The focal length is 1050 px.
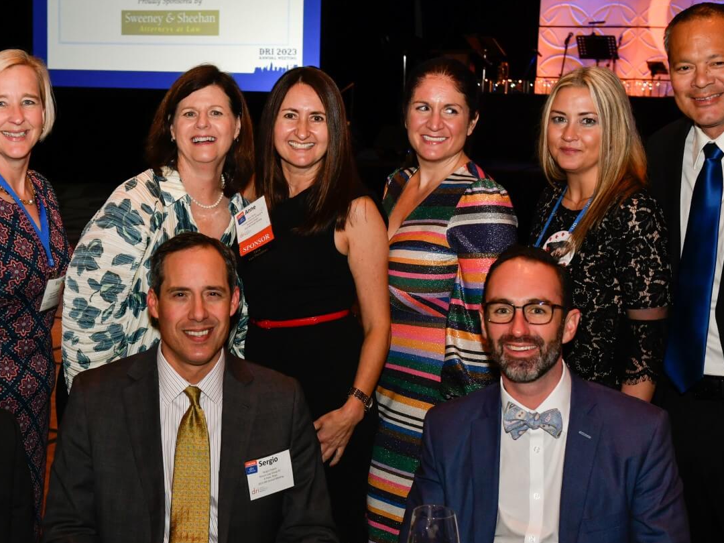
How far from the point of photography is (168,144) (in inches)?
123

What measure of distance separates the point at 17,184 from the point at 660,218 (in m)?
1.75

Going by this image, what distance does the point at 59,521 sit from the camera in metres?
2.29

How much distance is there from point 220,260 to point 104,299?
0.52 metres

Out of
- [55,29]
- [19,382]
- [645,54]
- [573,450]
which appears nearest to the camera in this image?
[573,450]

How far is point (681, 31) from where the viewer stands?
9.44 ft

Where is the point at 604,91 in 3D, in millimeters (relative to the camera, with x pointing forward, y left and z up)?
(2940, -665, 497)

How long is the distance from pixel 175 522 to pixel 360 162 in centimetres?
899

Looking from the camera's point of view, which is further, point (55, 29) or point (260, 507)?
point (55, 29)

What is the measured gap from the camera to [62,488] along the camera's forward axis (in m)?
2.33

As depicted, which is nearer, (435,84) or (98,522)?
(98,522)

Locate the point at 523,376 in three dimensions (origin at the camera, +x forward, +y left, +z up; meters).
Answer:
(2.38, -0.36, -0.23)

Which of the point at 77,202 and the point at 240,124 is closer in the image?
the point at 240,124

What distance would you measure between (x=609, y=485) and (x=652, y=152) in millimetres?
1170

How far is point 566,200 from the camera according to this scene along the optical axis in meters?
3.08

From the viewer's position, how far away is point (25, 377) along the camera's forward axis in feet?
9.19

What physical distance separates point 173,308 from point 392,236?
93cm

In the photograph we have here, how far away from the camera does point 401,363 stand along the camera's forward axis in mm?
3117

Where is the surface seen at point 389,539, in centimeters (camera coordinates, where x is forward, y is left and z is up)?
(309, -8, -78)

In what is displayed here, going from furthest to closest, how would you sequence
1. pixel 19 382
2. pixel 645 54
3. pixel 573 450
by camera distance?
pixel 645 54
pixel 19 382
pixel 573 450

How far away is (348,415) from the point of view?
305 centimetres

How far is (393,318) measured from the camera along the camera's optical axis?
3.14m

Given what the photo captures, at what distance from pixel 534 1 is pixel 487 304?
13.0 m
